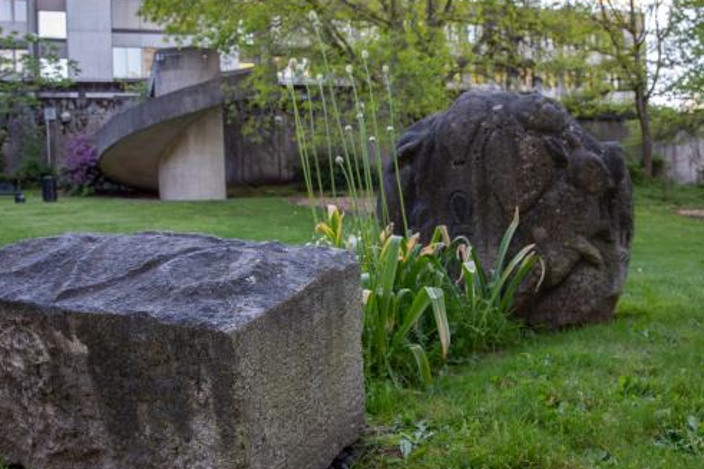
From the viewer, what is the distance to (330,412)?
2.58 metres

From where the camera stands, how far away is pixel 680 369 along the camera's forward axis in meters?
3.65

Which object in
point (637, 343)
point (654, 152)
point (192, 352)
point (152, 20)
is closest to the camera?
point (192, 352)

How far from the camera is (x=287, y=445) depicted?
90.7 inches

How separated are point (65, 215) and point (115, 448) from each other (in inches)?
454

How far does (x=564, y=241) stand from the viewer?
15.3 ft

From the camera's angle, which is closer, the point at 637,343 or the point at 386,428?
the point at 386,428

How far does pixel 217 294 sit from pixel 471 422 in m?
1.24

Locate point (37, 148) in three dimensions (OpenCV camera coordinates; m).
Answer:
(-8.59, -2.35, 20.94)

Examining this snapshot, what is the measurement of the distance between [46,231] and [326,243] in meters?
7.60

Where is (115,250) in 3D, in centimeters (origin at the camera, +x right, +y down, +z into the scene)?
(-88, 6, 282)

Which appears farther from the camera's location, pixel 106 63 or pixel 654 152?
pixel 106 63

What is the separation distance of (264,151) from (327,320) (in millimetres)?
19169

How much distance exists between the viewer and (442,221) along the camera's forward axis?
500cm

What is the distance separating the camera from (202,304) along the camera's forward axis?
7.23 feet

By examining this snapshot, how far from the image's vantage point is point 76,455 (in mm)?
2427

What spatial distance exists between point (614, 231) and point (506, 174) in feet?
2.59

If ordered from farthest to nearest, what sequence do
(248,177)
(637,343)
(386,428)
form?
(248,177) → (637,343) → (386,428)

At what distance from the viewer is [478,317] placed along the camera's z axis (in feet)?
14.2

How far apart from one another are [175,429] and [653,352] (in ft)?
9.38

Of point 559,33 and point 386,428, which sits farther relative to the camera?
point 559,33

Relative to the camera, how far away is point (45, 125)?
860 inches

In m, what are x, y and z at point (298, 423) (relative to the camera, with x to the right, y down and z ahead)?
(-0.17, 0.59, 2.37)
